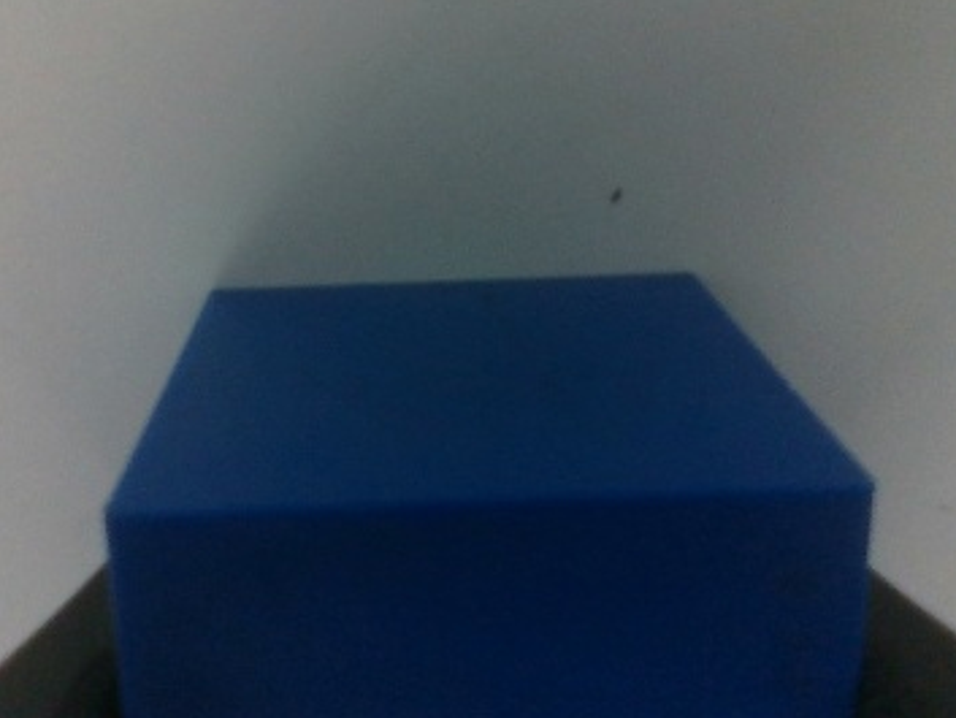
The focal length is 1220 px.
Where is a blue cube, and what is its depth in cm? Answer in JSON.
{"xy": [491, 508], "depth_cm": 8.5}
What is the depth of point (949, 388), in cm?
13.1
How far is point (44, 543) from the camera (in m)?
0.132
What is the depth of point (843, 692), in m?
0.088
